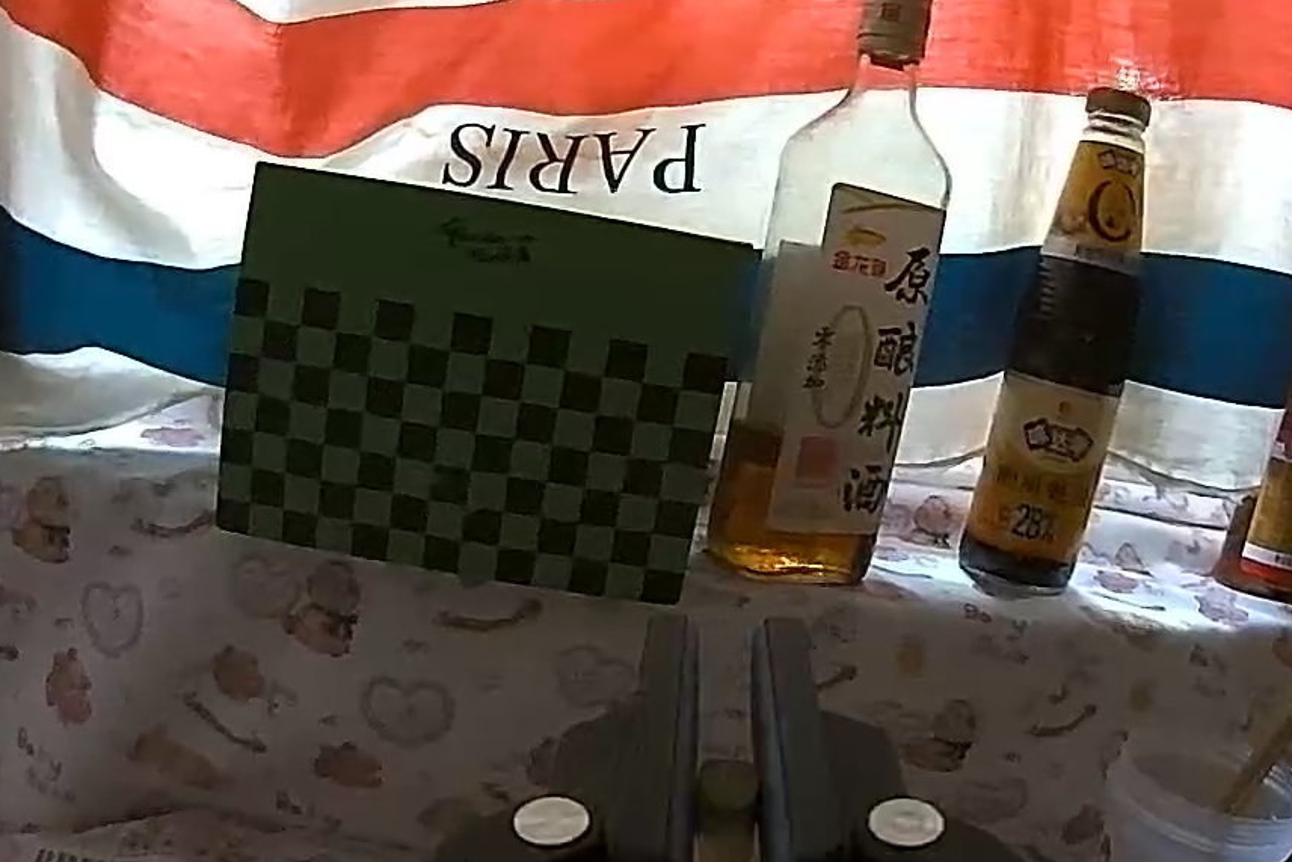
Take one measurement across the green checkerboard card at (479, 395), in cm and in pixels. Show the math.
True size ≈ 13.1 cm
Edge pixels: (450, 573), (513, 201)
Size in the image = √((513 − 450)² + (573 − 201)²) = 377 px
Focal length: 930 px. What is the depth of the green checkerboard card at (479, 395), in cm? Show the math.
Distance from the camera = focal length × true size / size in the image = 930 × 13.1 / 377 = 32.3 cm
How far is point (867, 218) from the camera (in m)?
0.351
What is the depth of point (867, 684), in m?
0.371
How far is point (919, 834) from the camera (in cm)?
7.7
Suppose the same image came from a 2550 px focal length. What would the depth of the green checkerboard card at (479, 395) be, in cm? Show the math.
Distance from the camera = focal length × true size / size in the image = 2550 × 13.1 / 377 = 88.6 cm
